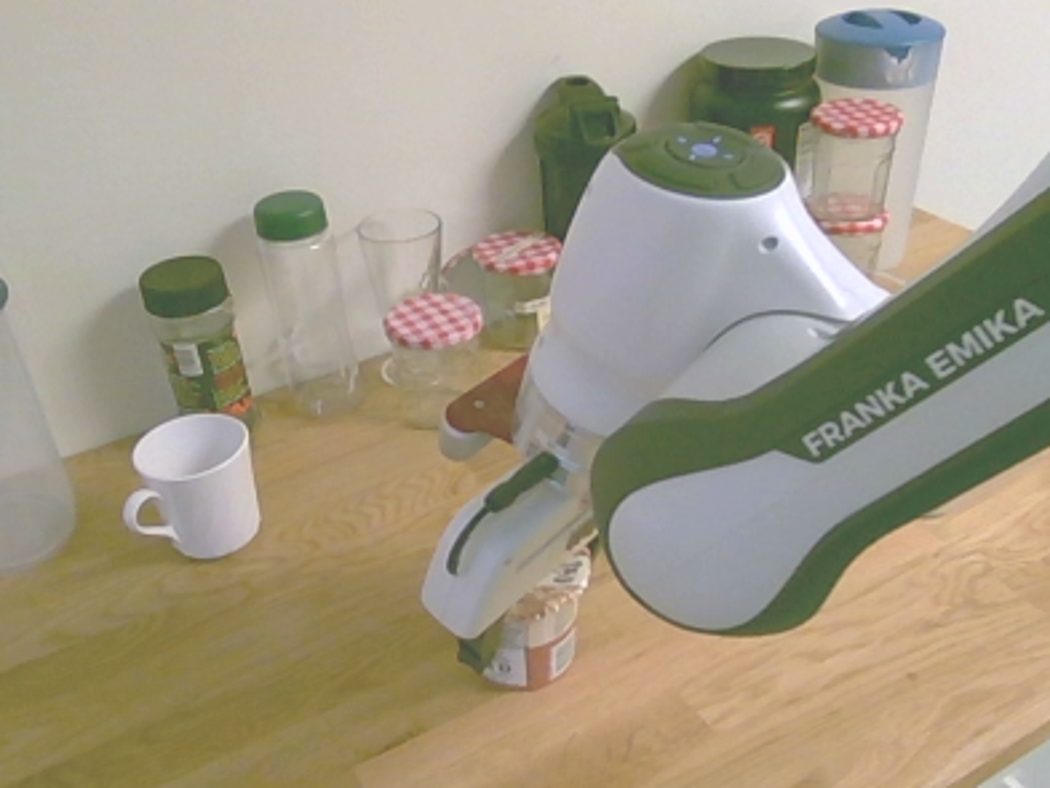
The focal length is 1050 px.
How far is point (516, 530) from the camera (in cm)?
50.6
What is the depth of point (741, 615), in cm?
38.0
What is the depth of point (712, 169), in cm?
41.7
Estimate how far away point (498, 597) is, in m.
0.53
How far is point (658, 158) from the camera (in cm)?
42.0
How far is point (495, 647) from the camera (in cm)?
62.4
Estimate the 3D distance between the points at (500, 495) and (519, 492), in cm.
1.2
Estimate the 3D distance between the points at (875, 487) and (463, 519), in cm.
22.4
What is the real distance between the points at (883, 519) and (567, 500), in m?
0.21
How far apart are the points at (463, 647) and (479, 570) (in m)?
0.15
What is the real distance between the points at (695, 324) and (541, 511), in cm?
12.8
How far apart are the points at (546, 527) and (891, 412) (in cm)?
23.0
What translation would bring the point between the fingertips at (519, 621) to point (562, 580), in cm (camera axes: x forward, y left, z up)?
1.8, -2.8, 2.4
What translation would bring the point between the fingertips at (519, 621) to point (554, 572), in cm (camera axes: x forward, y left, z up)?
1.9, -2.3, 2.9
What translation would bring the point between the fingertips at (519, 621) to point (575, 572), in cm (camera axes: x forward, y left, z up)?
0.4, -3.6, 3.1
